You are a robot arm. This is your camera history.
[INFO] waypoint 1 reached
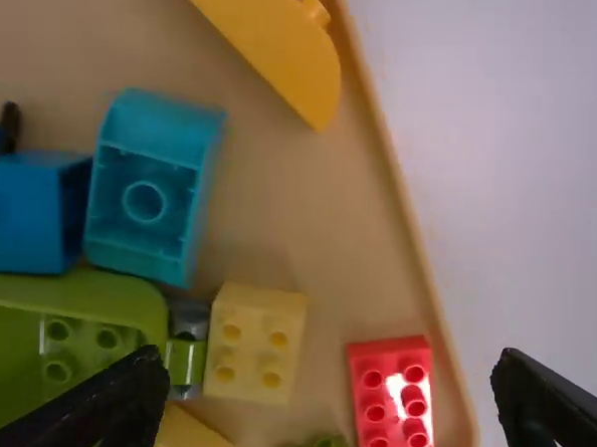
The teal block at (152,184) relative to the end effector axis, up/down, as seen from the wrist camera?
3.2 centimetres up
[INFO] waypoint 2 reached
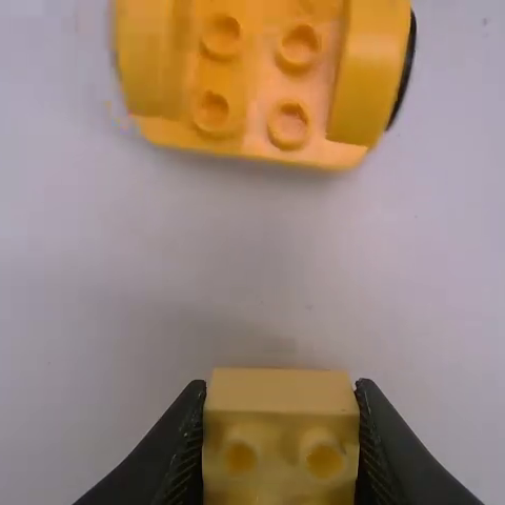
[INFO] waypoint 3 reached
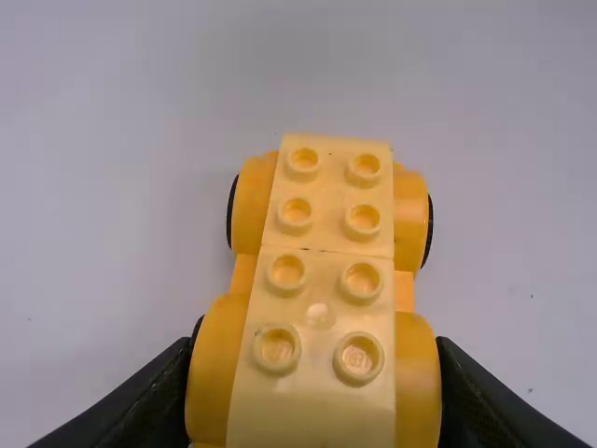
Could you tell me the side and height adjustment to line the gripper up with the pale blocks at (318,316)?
0.2 centimetres to the right, then 2.2 centimetres up
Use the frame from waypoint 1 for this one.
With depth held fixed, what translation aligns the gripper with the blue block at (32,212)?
8.4 centimetres to the left, then 2.8 centimetres up
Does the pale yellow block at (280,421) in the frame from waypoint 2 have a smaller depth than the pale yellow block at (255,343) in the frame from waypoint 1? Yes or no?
yes
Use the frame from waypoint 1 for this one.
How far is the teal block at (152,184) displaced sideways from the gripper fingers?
5.4 centimetres to the left
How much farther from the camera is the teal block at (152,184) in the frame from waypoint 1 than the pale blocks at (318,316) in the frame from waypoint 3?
4.3 centimetres
